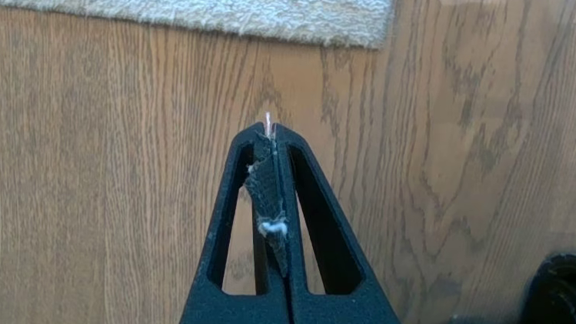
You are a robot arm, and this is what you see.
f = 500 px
Is the spot at (0, 27) nearer to the camera than the spot at (513, 166), or the other way round? Tell me briefly.
=> The spot at (0, 27), it seems.
How far into the scene is the spot at (403, 88), counting from the camera (centimetres)? Tell me briefly.
=> Depth: 45.8 cm.
Which one is closer up, the spot at (393, 238) or the spot at (262, 101)? Tell me briefly.
=> That's the spot at (262, 101).
Distance from camera to the spot at (549, 180): does it exceed 20 cm?
=> yes
How far from the camera would you say the spot at (511, 58) is (centimetres)? Tell me briefly.
=> 45.6 cm.
The spot at (262, 101) from the spot at (549, 180), distance (centimetres)? Tell me briefly.
=> My estimate is 28.6 cm.
